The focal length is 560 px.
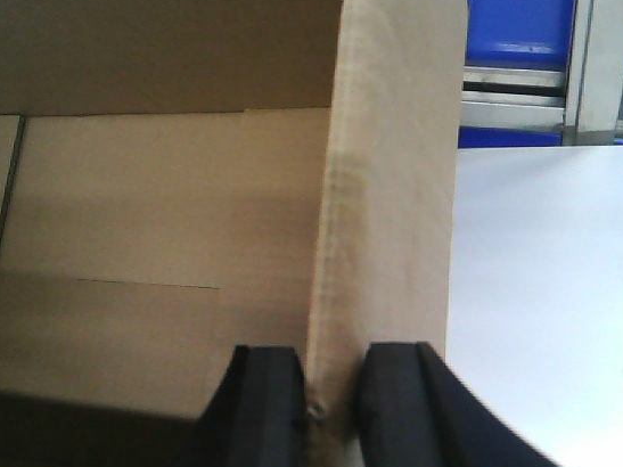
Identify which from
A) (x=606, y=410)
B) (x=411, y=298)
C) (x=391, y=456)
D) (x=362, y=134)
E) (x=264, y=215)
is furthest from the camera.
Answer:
(x=606, y=410)

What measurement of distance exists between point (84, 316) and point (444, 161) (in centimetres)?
29.9

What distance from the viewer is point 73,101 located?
0.375m

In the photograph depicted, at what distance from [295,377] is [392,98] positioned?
6.5cm

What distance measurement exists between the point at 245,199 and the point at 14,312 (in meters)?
0.201

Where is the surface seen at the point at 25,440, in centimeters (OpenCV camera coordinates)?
(-19.0, 13.8, 38.9)

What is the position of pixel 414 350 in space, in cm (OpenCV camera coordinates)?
(1.9, 2.1, 10.3)

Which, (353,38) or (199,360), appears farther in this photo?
(199,360)

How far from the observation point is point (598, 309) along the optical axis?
0.526m

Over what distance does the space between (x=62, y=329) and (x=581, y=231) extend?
0.483 metres

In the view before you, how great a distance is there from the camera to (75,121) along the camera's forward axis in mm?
409

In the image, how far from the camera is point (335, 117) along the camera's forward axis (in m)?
0.106

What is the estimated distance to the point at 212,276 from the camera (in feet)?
1.261

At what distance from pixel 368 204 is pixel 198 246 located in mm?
291

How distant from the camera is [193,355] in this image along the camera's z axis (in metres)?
0.377

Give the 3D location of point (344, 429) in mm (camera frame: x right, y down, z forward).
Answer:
(6, 35, 100)

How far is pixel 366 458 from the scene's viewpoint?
0.273ft

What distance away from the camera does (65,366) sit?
15.84 inches

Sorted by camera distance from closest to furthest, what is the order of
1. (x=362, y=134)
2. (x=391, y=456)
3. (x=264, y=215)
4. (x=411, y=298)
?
(x=391, y=456)
(x=362, y=134)
(x=411, y=298)
(x=264, y=215)

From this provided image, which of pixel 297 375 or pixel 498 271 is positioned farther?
pixel 498 271

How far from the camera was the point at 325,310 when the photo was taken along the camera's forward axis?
0.325 ft

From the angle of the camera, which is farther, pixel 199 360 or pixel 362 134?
pixel 199 360

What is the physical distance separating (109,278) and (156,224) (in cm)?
5.2
